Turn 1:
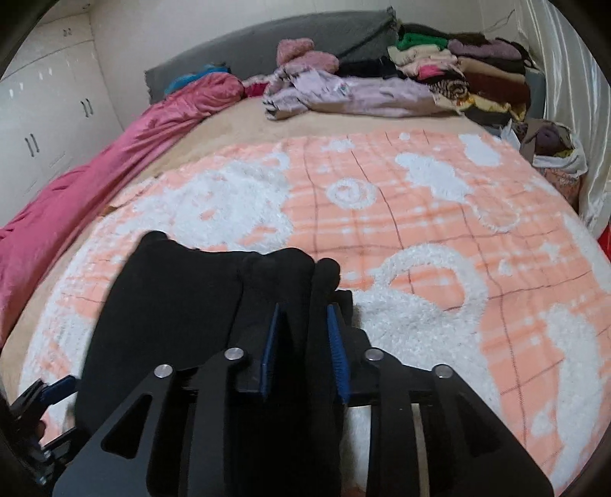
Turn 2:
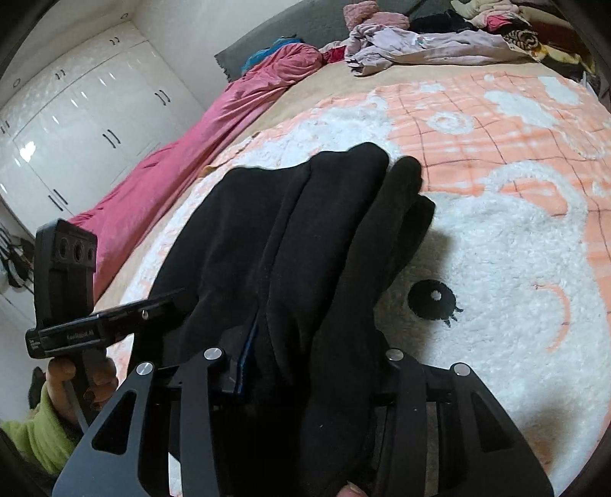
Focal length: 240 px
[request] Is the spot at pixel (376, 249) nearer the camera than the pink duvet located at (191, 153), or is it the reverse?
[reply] Of the spot at pixel (376, 249) and the pink duvet located at (191, 153), the shallower in depth is the spot at pixel (376, 249).
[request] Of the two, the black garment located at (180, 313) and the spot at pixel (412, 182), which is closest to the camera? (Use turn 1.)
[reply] Of the black garment located at (180, 313) and the spot at pixel (412, 182), the shallower in depth is the black garment located at (180, 313).
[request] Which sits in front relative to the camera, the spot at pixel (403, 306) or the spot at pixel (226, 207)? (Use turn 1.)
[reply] Between the spot at pixel (226, 207) and the spot at pixel (403, 306), the nearer to the camera turns out to be the spot at pixel (403, 306).
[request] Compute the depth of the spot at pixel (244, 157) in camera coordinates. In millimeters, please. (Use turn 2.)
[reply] The camera sees the spot at pixel (244, 157) at a depth of 484 mm.
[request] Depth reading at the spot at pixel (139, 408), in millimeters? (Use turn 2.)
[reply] The spot at pixel (139, 408) lies at roughly 44 mm from the camera.
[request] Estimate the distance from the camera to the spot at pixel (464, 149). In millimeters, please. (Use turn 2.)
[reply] The spot at pixel (464, 149) appears at a camera distance of 171 mm.
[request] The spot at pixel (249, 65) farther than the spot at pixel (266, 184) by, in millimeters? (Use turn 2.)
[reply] From the camera, the spot at pixel (249, 65) is more distant than the spot at pixel (266, 184) by 1230 mm.
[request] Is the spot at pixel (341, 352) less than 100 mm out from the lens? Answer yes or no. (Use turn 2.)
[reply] Yes.
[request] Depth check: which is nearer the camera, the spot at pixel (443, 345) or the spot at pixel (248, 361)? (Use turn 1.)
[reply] The nearer to the camera, of the spot at pixel (443, 345) and the spot at pixel (248, 361), is the spot at pixel (248, 361).
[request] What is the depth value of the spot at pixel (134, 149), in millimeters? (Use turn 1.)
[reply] The distance from the camera to the spot at pixel (134, 149) is 608 mm.
